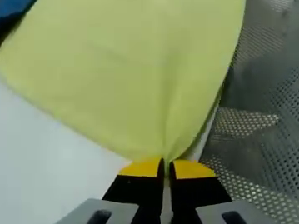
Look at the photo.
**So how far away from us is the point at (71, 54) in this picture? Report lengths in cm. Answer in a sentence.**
The distance between the lens and the point at (71, 54) is 14.1 centimetres.

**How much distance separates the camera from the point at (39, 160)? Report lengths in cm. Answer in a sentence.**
From the viewpoint of this photo, the point at (39, 160) is 12.4 centimetres away.

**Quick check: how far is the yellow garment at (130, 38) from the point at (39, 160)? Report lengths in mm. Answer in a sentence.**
In the real scene, the yellow garment at (130, 38) and the point at (39, 160) are separated by 133 millimetres, point to point.

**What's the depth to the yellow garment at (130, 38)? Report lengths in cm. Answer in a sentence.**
The yellow garment at (130, 38) lies at roughly 14.6 centimetres from the camera.

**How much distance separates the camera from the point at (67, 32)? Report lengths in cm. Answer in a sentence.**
The z-distance from the camera to the point at (67, 32) is 14.5 centimetres.

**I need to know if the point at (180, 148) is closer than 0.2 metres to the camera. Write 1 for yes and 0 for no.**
1

